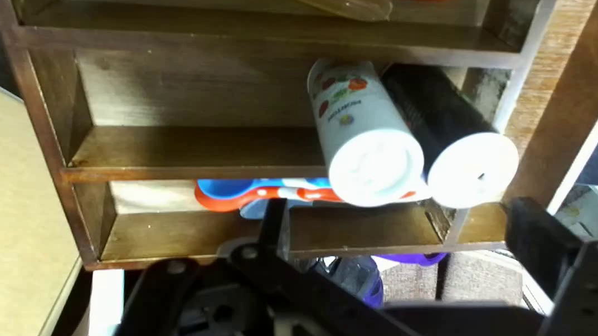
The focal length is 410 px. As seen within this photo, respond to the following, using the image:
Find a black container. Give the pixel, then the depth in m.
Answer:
[438,109], 0.190 m

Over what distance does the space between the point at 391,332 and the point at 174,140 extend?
0.19m

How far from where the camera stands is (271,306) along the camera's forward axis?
9.9 cm

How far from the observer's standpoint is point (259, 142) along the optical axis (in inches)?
9.56

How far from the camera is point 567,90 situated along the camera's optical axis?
253 millimetres

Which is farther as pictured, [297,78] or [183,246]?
[183,246]

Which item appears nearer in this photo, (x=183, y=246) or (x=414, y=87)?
(x=414, y=87)

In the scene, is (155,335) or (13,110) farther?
(13,110)

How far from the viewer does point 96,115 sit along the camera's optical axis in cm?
24.0

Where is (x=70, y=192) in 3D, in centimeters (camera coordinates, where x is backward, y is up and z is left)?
(-22.3, -1.3, 11.9)

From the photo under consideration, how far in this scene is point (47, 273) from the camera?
39.0cm

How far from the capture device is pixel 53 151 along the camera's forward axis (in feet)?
0.68

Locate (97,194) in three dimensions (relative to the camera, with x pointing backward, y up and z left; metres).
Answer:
(-0.254, -0.016, 0.120)

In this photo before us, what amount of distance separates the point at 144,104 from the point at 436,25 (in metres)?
0.17

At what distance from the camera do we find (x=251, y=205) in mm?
274

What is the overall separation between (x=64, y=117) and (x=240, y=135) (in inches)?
3.49

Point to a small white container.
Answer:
(357,121)

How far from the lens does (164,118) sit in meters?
0.24

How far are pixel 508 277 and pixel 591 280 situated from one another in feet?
3.08
